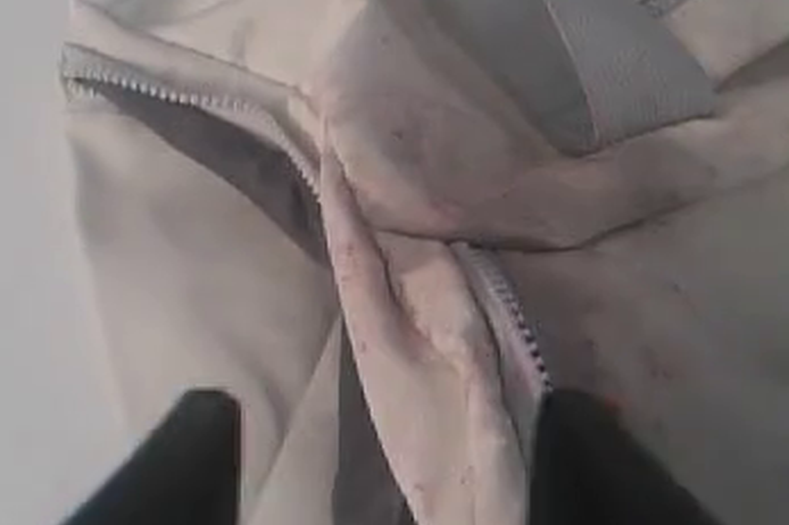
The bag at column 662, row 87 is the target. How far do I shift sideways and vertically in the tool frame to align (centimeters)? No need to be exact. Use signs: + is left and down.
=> [-8, 2]
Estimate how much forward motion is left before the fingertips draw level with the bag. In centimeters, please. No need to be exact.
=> 21
